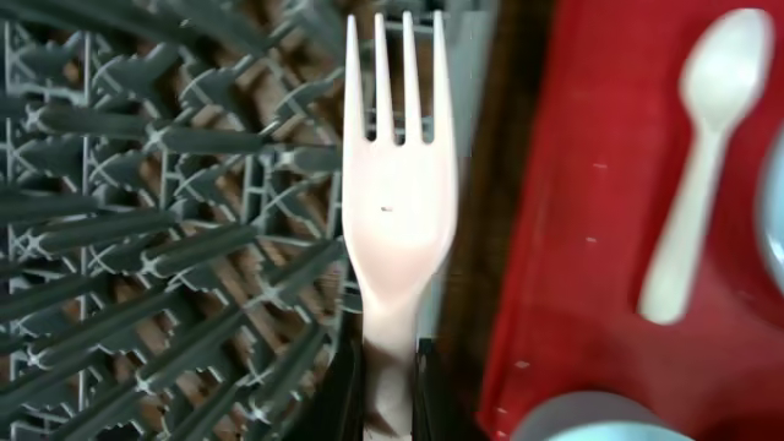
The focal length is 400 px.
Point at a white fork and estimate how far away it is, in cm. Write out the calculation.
Position in the image: (398, 177)
Endpoints: (343, 223), (455, 223)
Size in the image = 455 - 343 = 112 px
True size ≈ 3.0 cm
Distance = focal length × true size / size in the image = 400 × 3.0 / 112 = 10.7 cm
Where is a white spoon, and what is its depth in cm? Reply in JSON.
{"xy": [728, 63], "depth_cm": 19.5}
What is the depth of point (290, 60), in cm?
22.0
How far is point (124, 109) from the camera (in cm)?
23.4
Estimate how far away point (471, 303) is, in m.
0.24
